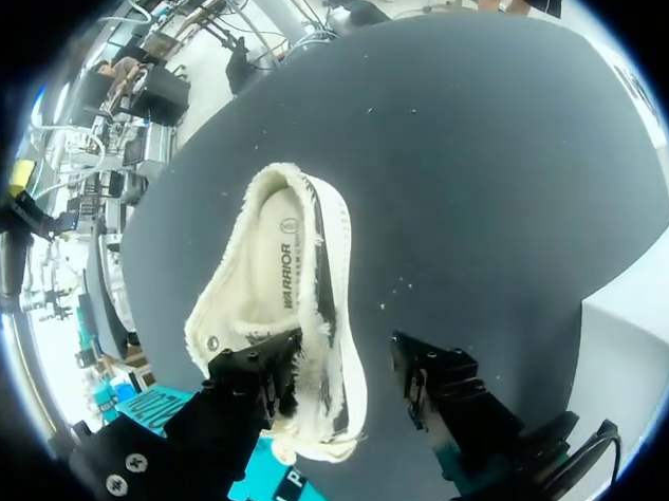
### Could you tell me how far apart the surface at [479, 337] and the surface at [454, 297] really are? In centimeters, please.
roughly 4.3 cm

### Tell me the distance from the camera to the surface at [454, 297]. In centimeters, please.
Somewhere near 15.2 cm.

### Could you tell me how far apart the surface at [339, 251] and the surface at [350, 447] really are? In centimeters, please.
About 16.7 cm apart.

